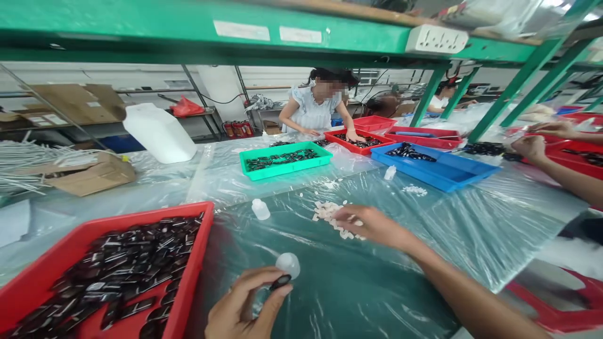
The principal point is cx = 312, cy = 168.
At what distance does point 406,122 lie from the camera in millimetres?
1220

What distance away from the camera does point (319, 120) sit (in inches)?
43.70

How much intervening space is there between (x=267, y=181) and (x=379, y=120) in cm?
115.3

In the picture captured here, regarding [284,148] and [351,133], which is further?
[351,133]

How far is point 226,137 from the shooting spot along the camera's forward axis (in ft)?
10.321

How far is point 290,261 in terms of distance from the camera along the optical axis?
23.9 cm

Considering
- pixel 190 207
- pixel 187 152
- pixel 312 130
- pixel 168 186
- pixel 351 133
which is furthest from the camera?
pixel 312 130

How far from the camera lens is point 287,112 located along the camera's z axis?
0.967 metres

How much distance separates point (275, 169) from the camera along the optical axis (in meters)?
0.576

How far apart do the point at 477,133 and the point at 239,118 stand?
3241mm

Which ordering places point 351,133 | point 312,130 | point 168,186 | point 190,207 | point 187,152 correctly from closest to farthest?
point 190,207
point 168,186
point 187,152
point 351,133
point 312,130

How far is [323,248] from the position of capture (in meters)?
0.318

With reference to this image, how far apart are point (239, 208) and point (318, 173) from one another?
0.324m

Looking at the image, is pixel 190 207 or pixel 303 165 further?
pixel 303 165

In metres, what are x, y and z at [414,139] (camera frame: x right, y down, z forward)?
(0.592, -0.220, 0.851)

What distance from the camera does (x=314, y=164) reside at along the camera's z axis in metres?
0.636

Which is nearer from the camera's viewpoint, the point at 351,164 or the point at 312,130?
the point at 351,164

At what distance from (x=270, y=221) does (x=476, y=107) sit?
54.45 inches

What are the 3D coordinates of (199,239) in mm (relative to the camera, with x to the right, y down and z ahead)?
(-230, 190, 297)

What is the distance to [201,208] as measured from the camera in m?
0.393

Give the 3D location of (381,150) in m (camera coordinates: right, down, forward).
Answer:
(0.324, -0.111, 0.699)

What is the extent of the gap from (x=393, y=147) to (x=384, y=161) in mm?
148

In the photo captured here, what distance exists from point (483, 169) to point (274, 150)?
901 mm
